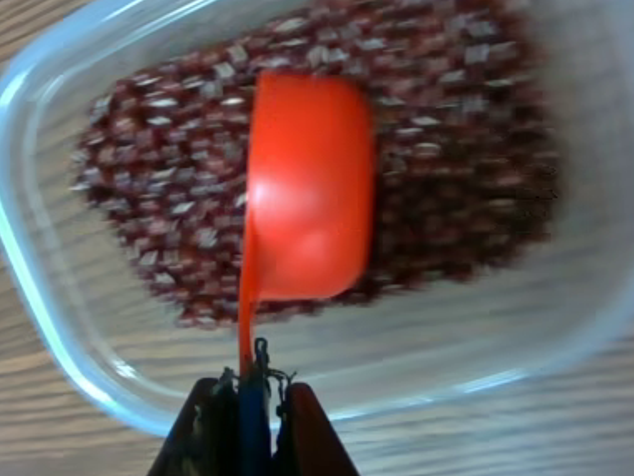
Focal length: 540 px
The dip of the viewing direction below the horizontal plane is 71 degrees.
